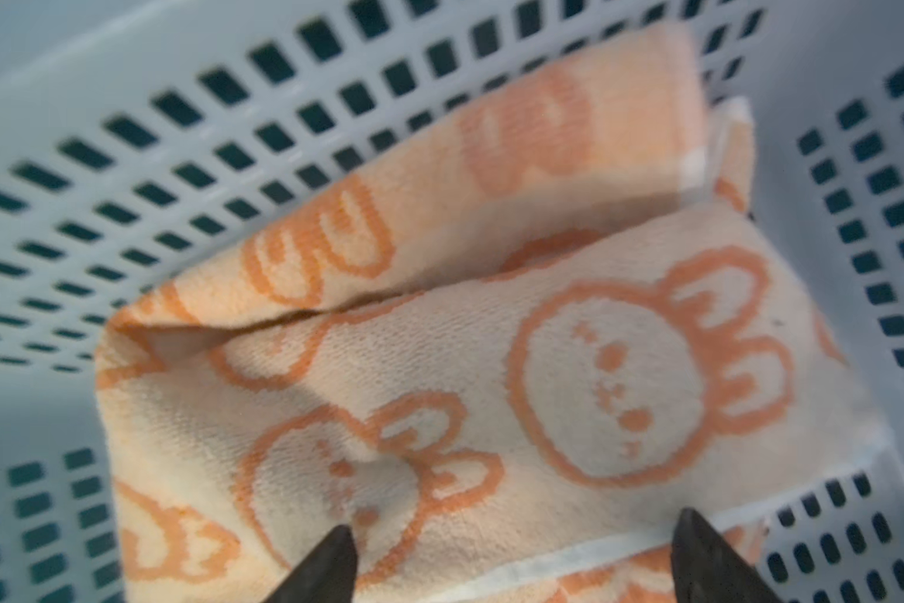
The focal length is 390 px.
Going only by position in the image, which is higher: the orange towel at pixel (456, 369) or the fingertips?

the orange towel at pixel (456, 369)

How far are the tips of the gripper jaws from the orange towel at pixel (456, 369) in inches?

1.6

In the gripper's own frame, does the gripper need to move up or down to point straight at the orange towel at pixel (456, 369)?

up

